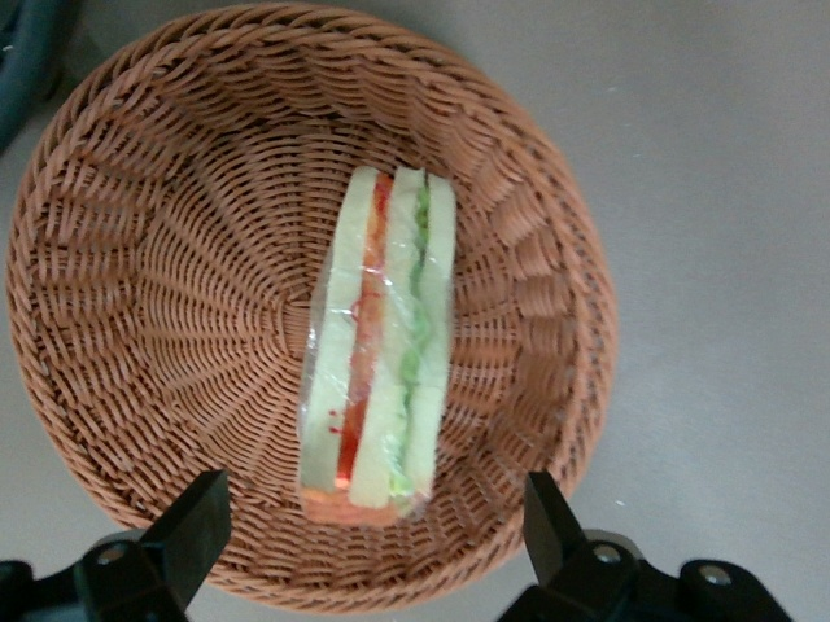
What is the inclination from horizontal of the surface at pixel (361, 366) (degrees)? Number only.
46

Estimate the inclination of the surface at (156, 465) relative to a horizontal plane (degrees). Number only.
59

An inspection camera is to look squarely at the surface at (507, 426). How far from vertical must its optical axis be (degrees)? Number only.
64

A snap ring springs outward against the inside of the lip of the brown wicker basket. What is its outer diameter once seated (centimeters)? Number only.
27.3

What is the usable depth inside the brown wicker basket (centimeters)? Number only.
4.3

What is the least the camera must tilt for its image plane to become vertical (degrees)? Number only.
74

